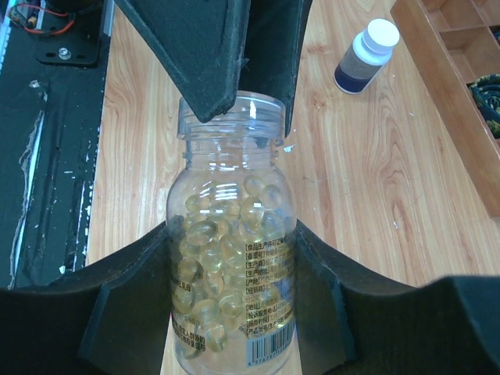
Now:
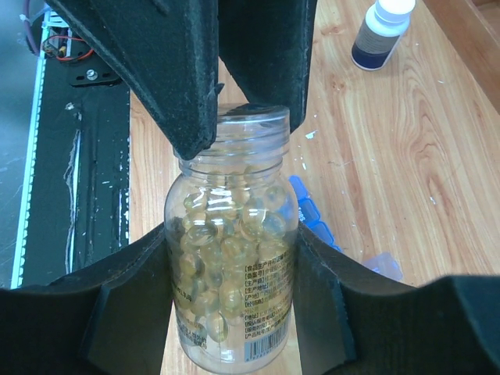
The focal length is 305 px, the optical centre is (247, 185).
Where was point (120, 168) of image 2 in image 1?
[86, 158]
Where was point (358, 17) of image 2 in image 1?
[343, 41]
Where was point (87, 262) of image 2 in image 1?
[37, 258]
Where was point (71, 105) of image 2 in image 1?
[36, 83]
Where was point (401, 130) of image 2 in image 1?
[373, 154]
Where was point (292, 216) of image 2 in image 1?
moved
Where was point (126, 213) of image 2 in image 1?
[87, 208]
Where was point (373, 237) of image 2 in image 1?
hidden
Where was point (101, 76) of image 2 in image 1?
[75, 57]
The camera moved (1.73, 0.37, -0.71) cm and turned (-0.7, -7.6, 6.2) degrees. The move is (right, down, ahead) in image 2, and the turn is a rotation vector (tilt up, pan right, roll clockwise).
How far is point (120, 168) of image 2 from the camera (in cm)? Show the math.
Same point in image 1: (86, 158)
Lens distortion: small
Corrected for the turn = (86, 158) rotated by (0.7, 7.6, -6.2) degrees = (132, 170)
Disparity in x = 132 − 120 = 12 px
Pixels from centre = 132 − 247 = -115 px
Depth = (focal length × move right − pixels from centre × move ahead) ÷ disparity = (305 × 1.73 − (-115) × (-0.71)) ÷ 12 = (527.65 − 81.65) ÷ 12 = 446 ÷ 12 = 37.2 cm
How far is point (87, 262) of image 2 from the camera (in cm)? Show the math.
Same point in image 1: (37, 258)
Lens distortion: small
Corrected for the turn = (37, 258) rotated by (0.7, 7.6, -6.2) degrees = (100, 267)
Disparity in x = 100 − 87 = 13 px
Pixels from centre = 100 − 247 = -147 px
Depth = (focal length × move right − pixels from centre × move ahead) ÷ disparity = (305 × 1.73 − (-147) × (-0.71)) ÷ 13 = (527.65 − 104.37) ÷ 13 = 423.28 ÷ 13 = 32.6 cm
